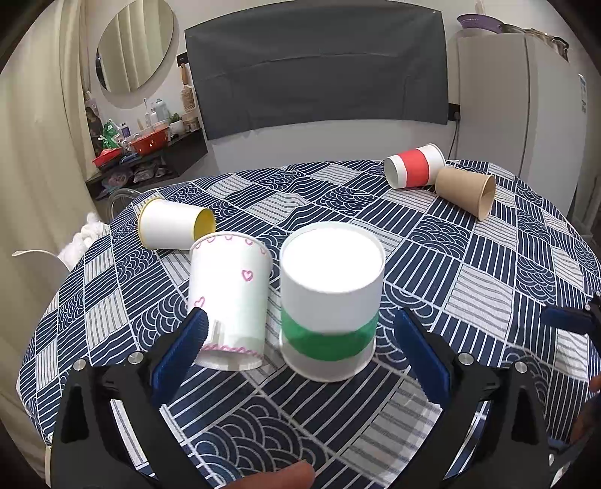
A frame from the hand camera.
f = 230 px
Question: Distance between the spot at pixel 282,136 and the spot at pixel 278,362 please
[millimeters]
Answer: 987 mm

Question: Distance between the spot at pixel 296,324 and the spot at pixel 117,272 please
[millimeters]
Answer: 308 mm

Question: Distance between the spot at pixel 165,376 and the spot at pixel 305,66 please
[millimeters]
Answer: 1047 mm

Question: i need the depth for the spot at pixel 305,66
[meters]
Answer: 0.750 m

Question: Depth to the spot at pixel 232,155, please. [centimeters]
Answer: 102.7 cm

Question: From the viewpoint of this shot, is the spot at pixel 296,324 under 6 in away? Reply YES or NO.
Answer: YES

